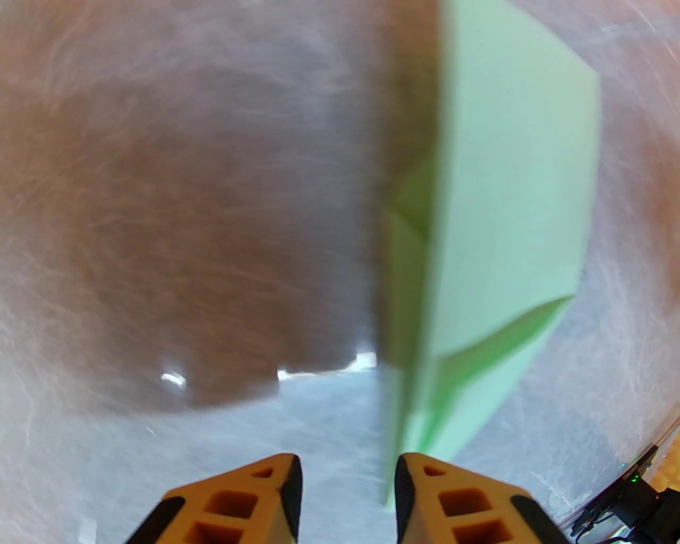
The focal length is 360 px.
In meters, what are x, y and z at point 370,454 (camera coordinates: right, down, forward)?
(0.014, 0.068, 0.132)

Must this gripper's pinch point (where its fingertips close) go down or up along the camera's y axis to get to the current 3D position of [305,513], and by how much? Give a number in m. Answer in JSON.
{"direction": "down", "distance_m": 0.057}

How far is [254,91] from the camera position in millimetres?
85

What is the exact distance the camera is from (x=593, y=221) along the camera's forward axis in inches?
5.16

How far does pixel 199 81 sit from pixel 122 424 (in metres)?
0.11

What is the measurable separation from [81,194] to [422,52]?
0.368 ft

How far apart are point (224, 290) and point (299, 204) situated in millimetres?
33

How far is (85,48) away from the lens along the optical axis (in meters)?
0.07

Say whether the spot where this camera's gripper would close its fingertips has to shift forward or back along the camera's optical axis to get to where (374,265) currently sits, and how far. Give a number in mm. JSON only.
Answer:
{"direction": "forward", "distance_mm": 17}

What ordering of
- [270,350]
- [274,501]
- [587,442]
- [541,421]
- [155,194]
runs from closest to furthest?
[274,501] → [155,194] → [270,350] → [541,421] → [587,442]

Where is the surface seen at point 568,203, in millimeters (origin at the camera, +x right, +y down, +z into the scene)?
(98, -34, 123)

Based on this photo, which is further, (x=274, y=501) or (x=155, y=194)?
(x=155, y=194)

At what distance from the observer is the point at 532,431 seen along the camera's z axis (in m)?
0.16

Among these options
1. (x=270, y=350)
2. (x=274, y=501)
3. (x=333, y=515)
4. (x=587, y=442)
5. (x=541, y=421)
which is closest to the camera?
(x=274, y=501)

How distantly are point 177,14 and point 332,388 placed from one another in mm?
131

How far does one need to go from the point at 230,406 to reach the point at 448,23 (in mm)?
149

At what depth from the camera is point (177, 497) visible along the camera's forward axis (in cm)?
6.1

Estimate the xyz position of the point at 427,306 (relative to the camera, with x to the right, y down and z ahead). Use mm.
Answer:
(31, 8, 118)

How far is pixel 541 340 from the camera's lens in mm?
140

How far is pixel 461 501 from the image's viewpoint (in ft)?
0.23

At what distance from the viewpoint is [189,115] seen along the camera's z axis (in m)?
0.08

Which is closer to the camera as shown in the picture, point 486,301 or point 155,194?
point 155,194

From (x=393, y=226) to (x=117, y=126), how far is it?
0.09 metres

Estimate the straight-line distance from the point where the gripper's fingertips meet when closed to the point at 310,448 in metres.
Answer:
0.04

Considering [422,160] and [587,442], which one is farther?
[587,442]

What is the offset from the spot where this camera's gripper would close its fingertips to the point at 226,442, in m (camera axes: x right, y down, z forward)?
(-0.034, 0.010, 0.022)

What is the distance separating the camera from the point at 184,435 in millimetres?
109
